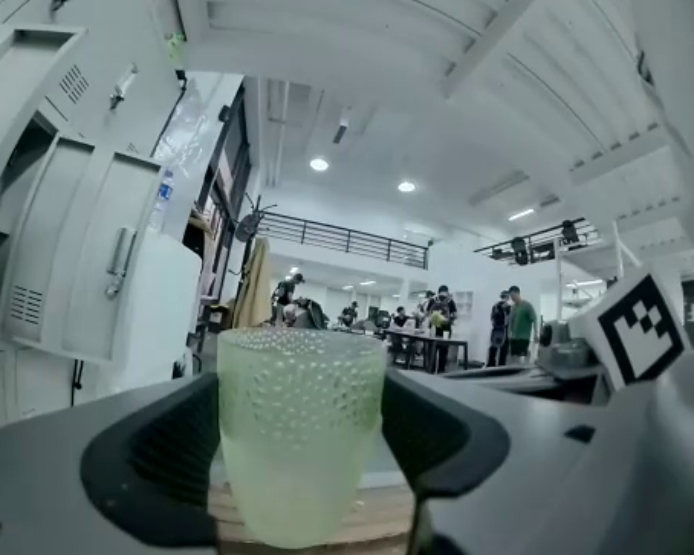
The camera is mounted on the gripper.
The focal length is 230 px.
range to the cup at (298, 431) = 3.5 in
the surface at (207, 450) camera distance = 3.2 in
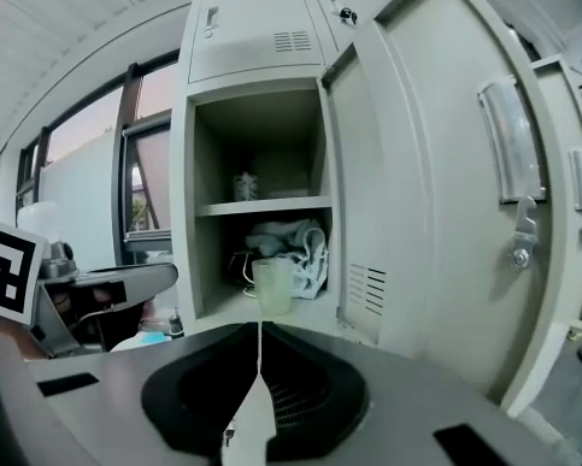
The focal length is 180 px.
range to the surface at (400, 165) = 6.9 in
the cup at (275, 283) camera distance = 13.0 in
